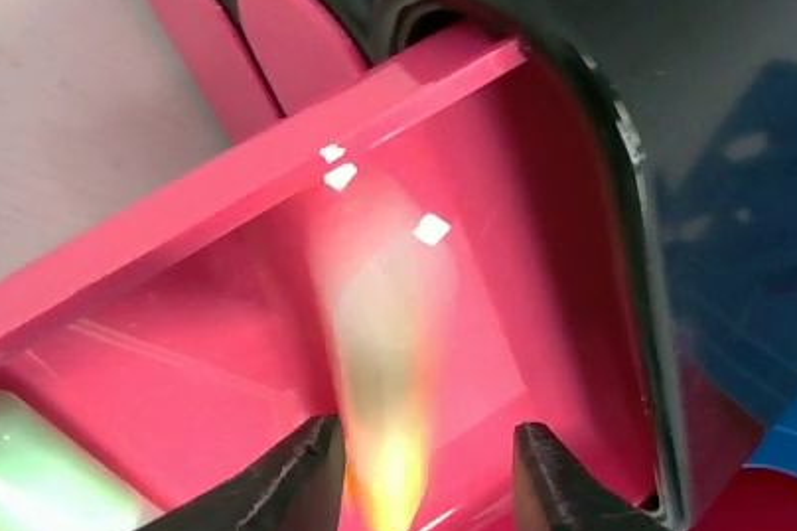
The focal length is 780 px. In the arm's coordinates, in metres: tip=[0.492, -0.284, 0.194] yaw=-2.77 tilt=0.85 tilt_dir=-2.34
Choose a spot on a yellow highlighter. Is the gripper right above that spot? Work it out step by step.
Yellow highlighter: at (379, 378)
Going straight down, the gripper lands at: (285, 342)
Error right in the image ≈ 0.015 m
Error up in the image ≈ -0.010 m
Image right, in the arm's axes = (cos(yaw), sin(yaw)) = (cos(-2.77), sin(-2.77)) = (-0.932, -0.363)
Image up, in the arm's axes = (-sin(yaw), cos(yaw)) = (0.363, -0.932)
Move = error right × image right + error up × image up = 0.015 × (-0.932, -0.363) + (-0.010) × (0.363, -0.932) = (-0.018, 0.004) m
Goal = tip + move = (0.492, -0.284) + (-0.018, 0.004) = (0.474, -0.280) m
Length of the move = √((-0.018)² + 0.004²) = 0.018 m
Lined up (within 0.02 m)? 0.018 < 0.02, so yes
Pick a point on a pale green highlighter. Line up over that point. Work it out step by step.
Pale green highlighter: at (24, 478)
Going straight down, the gripper lands at: (285, 342)
Error right in the image ≈ -0.058 m
Error up in the image ≈ -0.004 m
Image right, in the arm's axes = (cos(yaw), sin(yaw)) = (cos(-2.77), sin(-2.77)) = (-0.932, -0.363)
Image up, in the arm's axes = (-sin(yaw), cos(yaw)) = (0.363, -0.932)
Move = error right × image right + error up × image up = -0.058 × (-0.932, -0.363) + (-0.004) × (0.363, -0.932) = (0.053, 0.025) m
Goal = tip + move = (0.492, -0.284) + (0.053, 0.025) = (0.545, -0.259) m
Length of the move = √(0.053² + 0.025²) = 0.059 m
Lined up to begin with (within 0.02 m)? 0.059 ≥ 0.02, so no
